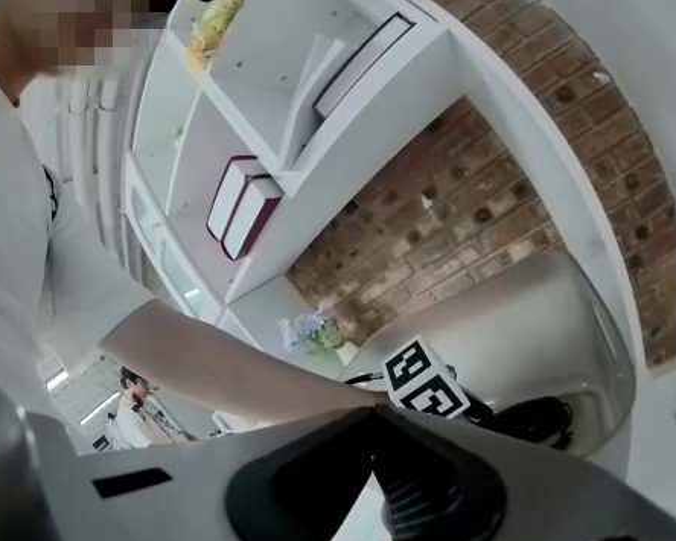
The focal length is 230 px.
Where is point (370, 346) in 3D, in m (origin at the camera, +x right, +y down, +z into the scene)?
(0.060, 0.144, 0.417)

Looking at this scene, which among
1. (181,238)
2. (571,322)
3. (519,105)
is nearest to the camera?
(519,105)

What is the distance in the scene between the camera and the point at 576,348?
211 mm

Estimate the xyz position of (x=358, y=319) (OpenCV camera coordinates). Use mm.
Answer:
(69, 167, 778)

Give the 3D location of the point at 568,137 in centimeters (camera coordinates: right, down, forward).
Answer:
(45.8, -29.5, 30.6)

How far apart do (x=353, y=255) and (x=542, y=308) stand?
0.52m

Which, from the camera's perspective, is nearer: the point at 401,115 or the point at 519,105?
the point at 519,105

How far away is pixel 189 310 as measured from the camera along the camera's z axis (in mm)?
743

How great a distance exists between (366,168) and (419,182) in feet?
0.51

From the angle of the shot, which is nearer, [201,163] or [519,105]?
[519,105]

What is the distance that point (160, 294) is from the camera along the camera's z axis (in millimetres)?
1984

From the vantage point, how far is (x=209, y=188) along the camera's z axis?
651mm

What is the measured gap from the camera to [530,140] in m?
0.21

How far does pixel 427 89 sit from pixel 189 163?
0.55 m

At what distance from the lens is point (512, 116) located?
0.21 metres

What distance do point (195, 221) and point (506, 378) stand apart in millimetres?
867

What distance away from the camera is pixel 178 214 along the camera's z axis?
62.9 cm

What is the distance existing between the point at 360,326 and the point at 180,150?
72.4 cm

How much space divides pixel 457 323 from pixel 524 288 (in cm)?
11.8

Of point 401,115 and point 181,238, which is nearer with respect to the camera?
point 401,115

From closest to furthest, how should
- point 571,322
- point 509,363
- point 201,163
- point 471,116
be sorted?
point 571,322, point 509,363, point 471,116, point 201,163

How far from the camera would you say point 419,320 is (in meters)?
0.36

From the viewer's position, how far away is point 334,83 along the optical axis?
10.03 inches
